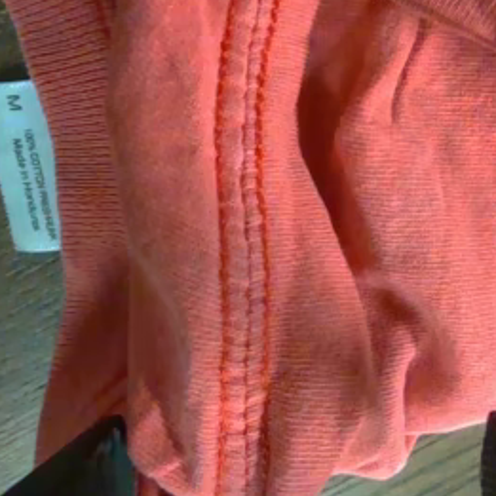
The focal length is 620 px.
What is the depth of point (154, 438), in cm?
9.6
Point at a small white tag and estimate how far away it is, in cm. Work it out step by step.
Position in the image: (16, 124)
Endpoints: (5, 83), (47, 251)
Span in pixels = sqrt((47 - 5)**2 + (251 - 83)**2) = 173 px
Real span ~ 3.3 cm
Depth = focal length * real span / span in pixels = 620 * 3.3 / 173 = 11.8 cm
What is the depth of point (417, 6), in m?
0.09
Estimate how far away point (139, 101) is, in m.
0.09
